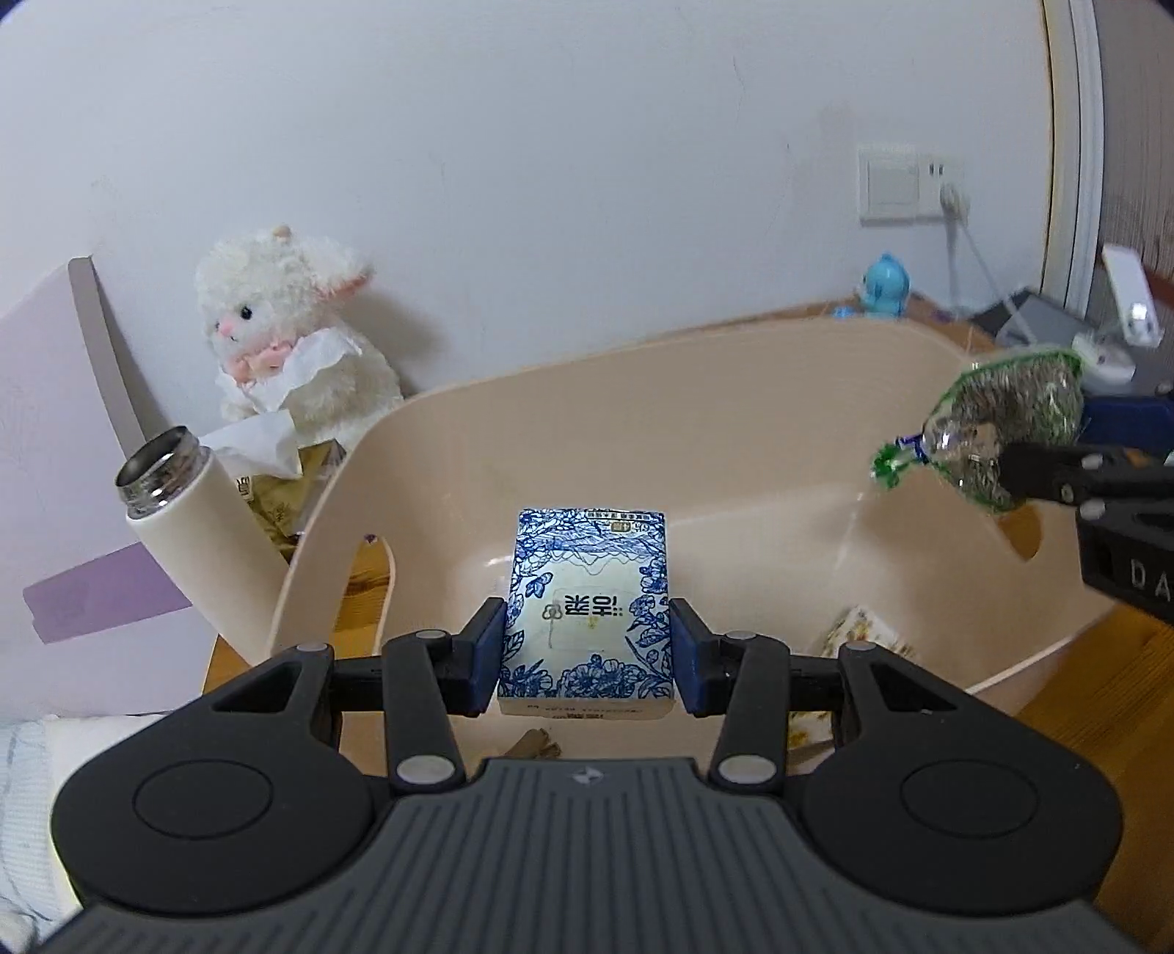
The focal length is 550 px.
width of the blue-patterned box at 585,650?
4.2 cm

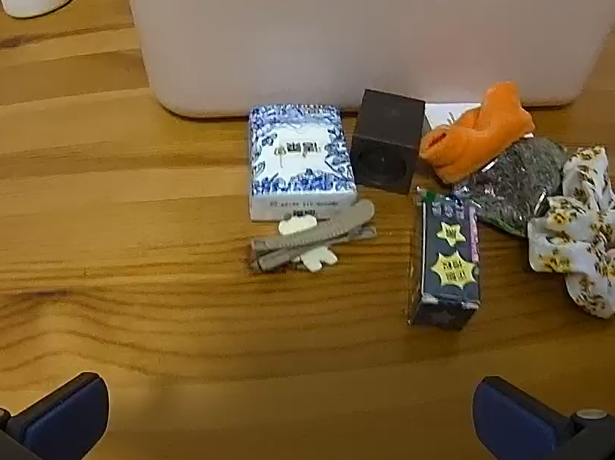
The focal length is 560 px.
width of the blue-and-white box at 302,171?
4.5 cm

